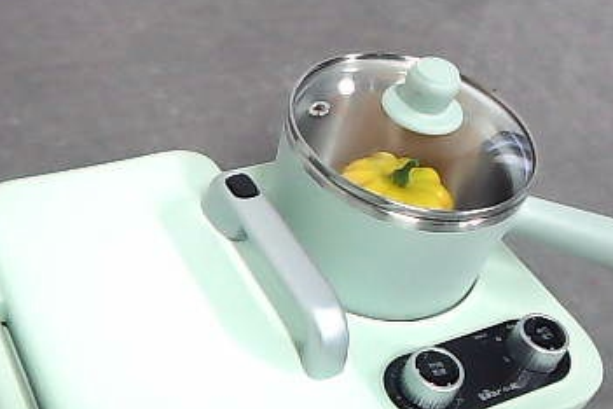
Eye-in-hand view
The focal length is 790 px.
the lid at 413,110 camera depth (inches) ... 18.3
